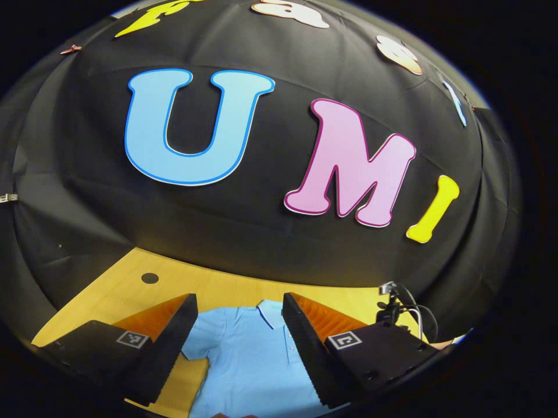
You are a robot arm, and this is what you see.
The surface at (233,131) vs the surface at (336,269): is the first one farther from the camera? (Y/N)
N.
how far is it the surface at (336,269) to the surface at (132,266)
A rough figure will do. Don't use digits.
Twenty-seven inches.
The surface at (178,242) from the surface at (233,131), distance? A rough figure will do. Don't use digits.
Fifteen inches.
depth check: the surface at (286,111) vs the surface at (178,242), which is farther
The surface at (178,242).
